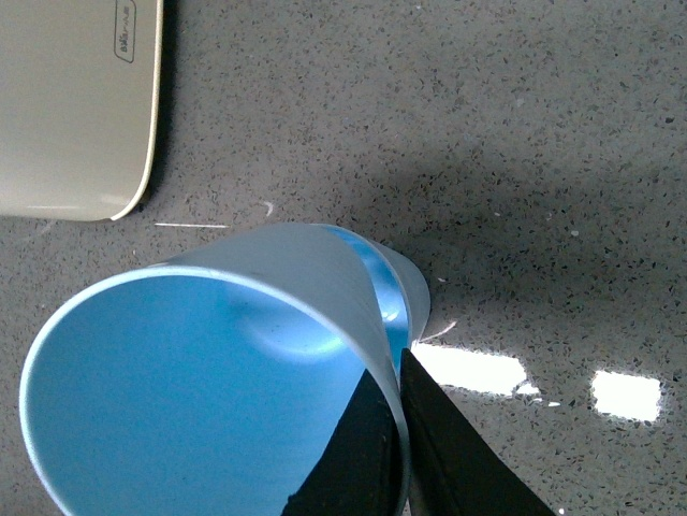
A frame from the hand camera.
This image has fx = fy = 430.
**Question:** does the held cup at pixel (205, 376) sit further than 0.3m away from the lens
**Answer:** no

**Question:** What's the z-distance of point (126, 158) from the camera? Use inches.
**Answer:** about 11in

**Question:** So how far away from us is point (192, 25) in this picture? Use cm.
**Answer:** about 29cm

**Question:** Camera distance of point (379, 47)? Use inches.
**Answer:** about 9in

